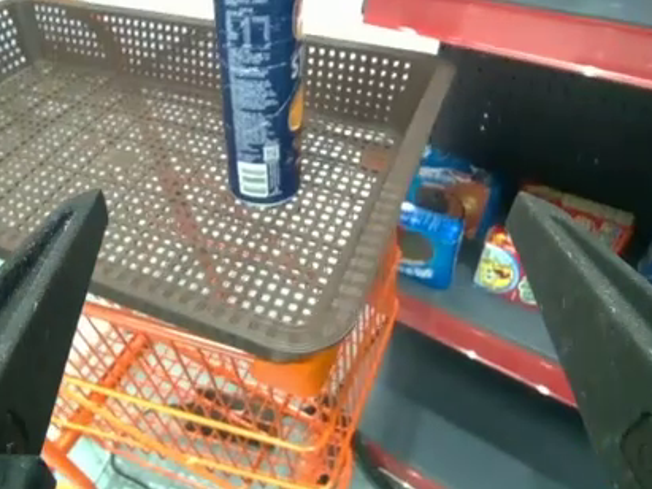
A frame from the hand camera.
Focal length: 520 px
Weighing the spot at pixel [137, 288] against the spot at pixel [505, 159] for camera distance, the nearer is the spot at pixel [137, 288].
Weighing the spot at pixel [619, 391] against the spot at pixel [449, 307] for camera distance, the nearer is the spot at pixel [619, 391].
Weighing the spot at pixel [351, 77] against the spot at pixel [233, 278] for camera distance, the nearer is the spot at pixel [233, 278].
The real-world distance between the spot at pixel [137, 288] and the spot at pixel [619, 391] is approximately 12 in.
